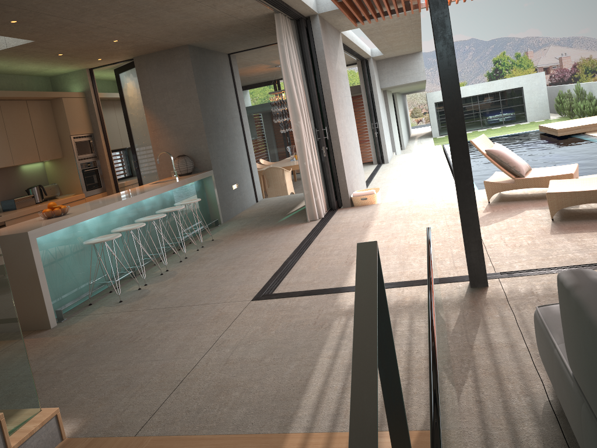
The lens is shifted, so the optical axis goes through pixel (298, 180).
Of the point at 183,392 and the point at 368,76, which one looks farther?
the point at 368,76

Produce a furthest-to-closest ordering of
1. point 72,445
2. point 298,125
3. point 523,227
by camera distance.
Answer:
point 298,125
point 523,227
point 72,445

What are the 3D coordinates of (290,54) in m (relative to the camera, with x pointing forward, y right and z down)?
(7.33, -0.11, -1.80)

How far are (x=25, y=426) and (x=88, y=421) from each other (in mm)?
362

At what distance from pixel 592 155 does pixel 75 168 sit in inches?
392

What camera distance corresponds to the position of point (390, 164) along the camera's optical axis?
1561 cm

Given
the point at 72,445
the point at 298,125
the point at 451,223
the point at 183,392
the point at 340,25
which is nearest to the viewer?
the point at 72,445

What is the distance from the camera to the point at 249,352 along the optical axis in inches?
133

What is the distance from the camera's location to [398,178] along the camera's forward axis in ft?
40.6

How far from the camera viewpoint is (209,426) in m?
2.59

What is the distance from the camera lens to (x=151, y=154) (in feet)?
29.6

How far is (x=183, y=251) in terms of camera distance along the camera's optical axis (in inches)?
272

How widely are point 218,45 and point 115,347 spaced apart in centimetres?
610

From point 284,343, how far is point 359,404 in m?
2.19

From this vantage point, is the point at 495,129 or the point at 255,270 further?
the point at 495,129

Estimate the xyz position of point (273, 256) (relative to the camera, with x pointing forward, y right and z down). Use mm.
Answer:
(5764, -277, 846)

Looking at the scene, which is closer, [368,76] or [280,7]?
[280,7]

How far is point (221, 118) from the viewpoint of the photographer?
30.1 feet

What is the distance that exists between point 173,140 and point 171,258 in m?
2.61

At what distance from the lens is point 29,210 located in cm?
723

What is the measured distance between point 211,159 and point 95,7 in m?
3.53

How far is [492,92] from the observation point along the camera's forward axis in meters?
31.1

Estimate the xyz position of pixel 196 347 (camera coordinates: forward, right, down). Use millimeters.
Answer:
(3607, -716, 1170)
